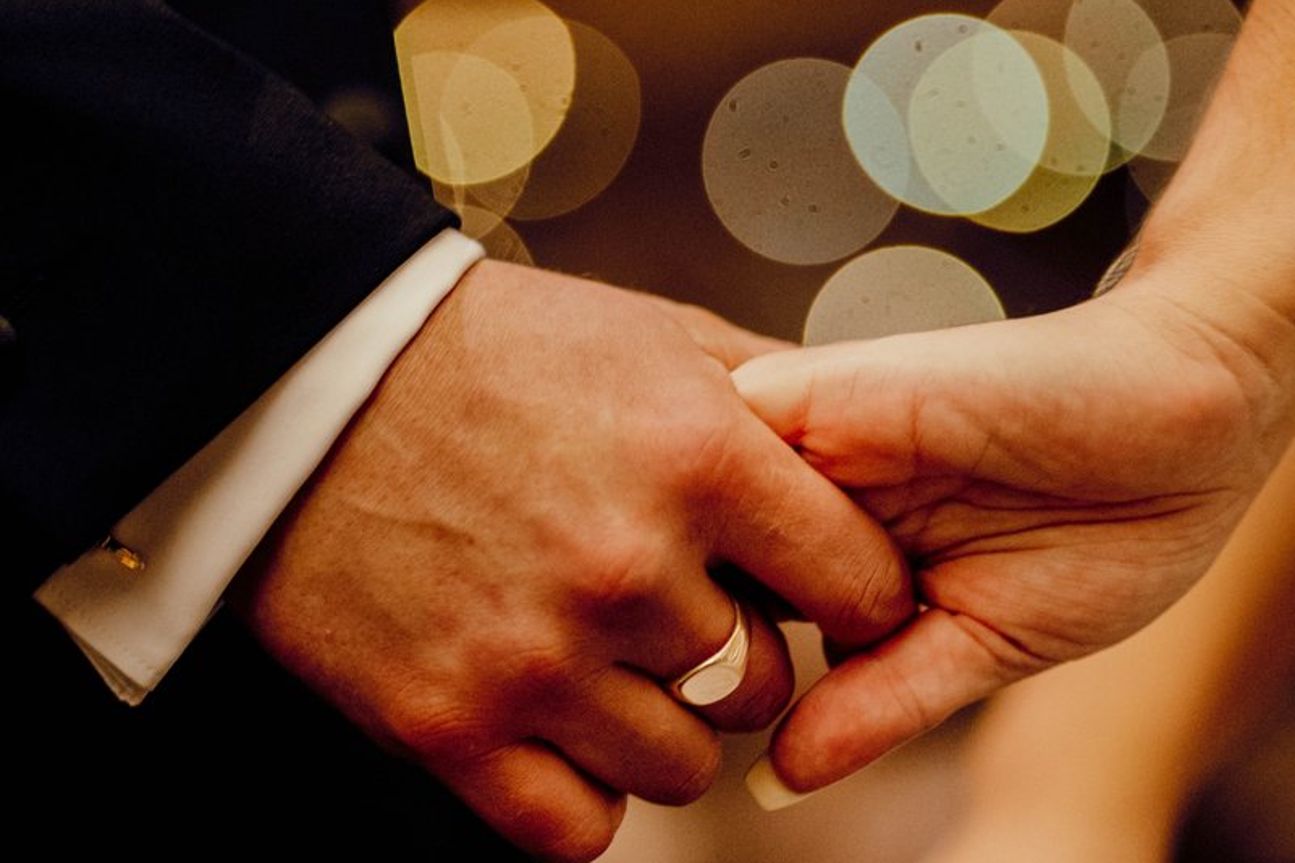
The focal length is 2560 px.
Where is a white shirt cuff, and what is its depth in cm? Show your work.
Pixel: (238, 485)
Endpoints: (88, 655), (461, 238)
Apparent size = sqrt((461 - 88)^2 + (655 - 238)^2) = 559 px
Real size: about 9.0 cm
Depth = focal length * real size / apparent size = 2560 * 9.0 / 559 = 41.2 cm
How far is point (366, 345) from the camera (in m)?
0.412
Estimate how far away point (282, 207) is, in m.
0.407
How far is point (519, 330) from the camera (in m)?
0.418
